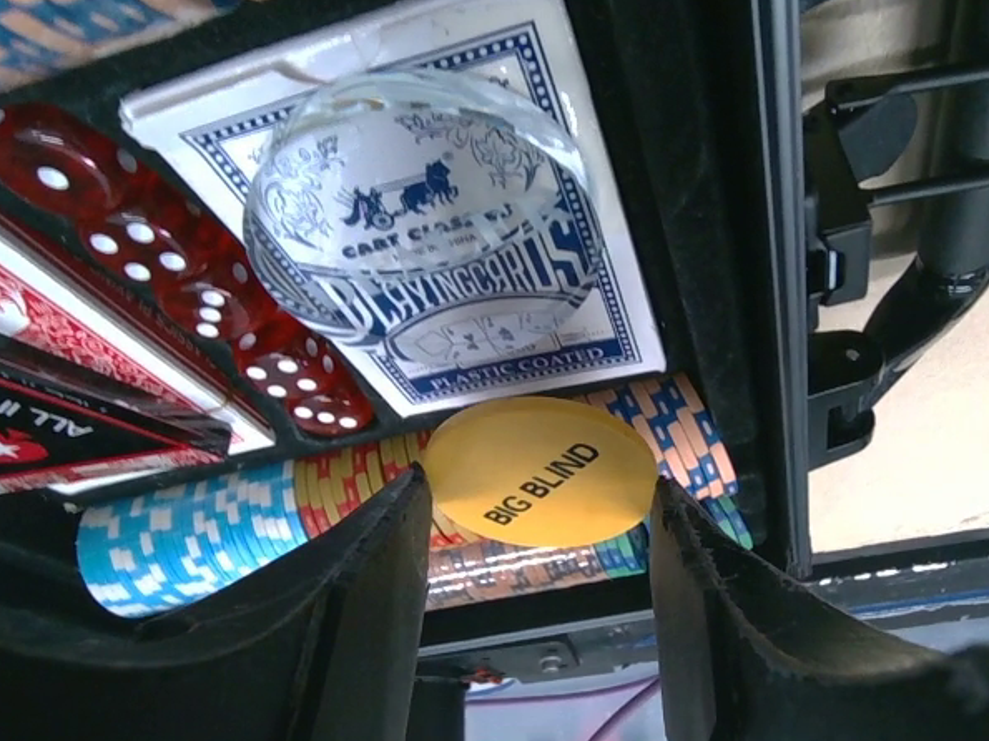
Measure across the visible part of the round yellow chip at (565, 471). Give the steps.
True size ≈ 4.6 cm
Edge pixels: (426, 471), (657, 471)
Size in pixels = 657 − 426 = 231 px
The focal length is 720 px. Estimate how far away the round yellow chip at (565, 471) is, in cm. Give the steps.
Distance = focal length × true size ÷ size in pixels = 720 × 4.6 ÷ 231 = 14.3 cm
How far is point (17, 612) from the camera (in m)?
0.19
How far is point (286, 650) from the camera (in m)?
0.07
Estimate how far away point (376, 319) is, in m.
0.13
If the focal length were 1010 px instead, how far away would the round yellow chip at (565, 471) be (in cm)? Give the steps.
Distance = focal length × true size ÷ size in pixels = 1010 × 4.6 ÷ 231 = 20.1 cm
